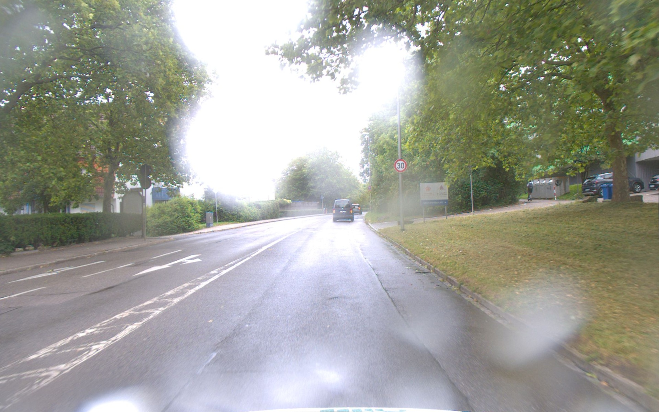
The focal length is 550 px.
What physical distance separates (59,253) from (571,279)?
18.2 metres

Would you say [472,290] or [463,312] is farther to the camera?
[472,290]

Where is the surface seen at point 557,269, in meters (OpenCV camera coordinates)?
(4.04, 1.16, 10.03)

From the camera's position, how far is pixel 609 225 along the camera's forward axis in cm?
1623

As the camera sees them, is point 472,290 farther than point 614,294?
Yes

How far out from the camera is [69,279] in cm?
1303

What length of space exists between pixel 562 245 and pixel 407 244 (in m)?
5.73

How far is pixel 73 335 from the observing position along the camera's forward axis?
6682mm

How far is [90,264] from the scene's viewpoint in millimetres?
16969

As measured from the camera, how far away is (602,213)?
1929 centimetres

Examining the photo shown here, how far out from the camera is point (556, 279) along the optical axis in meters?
8.79

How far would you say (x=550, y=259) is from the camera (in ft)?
37.5

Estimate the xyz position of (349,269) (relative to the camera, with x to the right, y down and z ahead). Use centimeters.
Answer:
(34, 150, 1318)

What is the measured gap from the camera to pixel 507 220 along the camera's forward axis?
23355 mm

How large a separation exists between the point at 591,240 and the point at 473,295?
584cm

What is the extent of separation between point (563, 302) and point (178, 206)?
35.8m

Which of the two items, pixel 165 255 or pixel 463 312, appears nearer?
pixel 463 312

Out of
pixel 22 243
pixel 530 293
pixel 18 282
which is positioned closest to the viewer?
pixel 530 293

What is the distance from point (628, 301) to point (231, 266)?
371 inches

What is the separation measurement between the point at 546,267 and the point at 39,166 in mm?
15958

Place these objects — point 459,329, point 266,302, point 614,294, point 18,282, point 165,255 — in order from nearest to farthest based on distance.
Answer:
point 459,329, point 614,294, point 266,302, point 18,282, point 165,255

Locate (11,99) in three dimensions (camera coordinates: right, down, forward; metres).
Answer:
(-12.00, -3.65, 20.58)

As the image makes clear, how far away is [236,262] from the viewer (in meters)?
14.8
